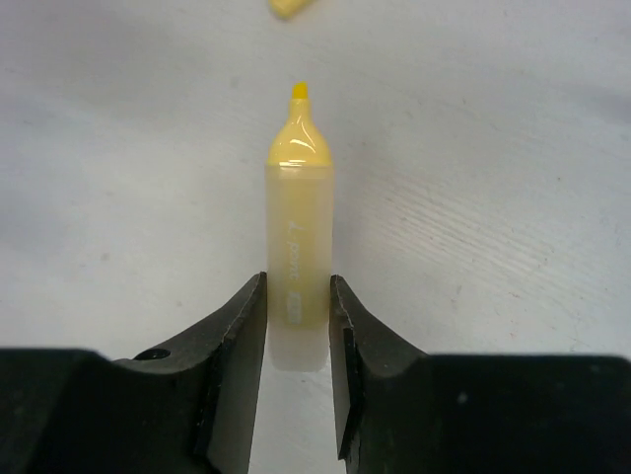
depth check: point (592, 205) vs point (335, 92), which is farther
point (335, 92)

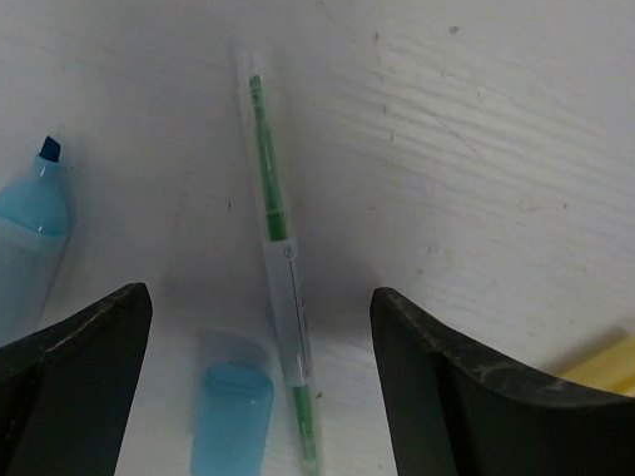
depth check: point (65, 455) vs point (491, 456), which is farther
point (65, 455)

